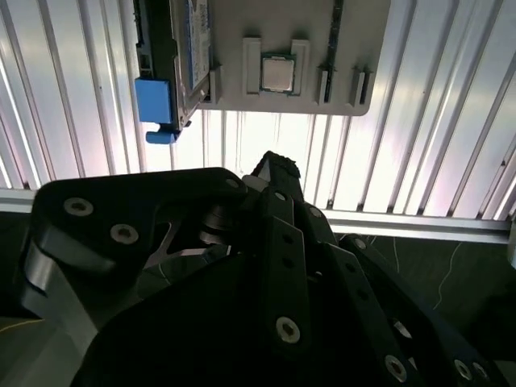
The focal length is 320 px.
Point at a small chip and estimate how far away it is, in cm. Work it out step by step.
Position in the image: (276, 68)
Edge pixels: (277, 91), (278, 56)
Span in pixels = √((278 - 277)² + (91 - 56)²) = 35 px
Actual span ≈ 3.3 cm
Depth = focal length × actual span / span in pixels = 320 × 3.3 / 35 = 30.2 cm
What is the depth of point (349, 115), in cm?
35.0
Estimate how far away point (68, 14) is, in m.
0.316
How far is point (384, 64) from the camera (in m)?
0.331
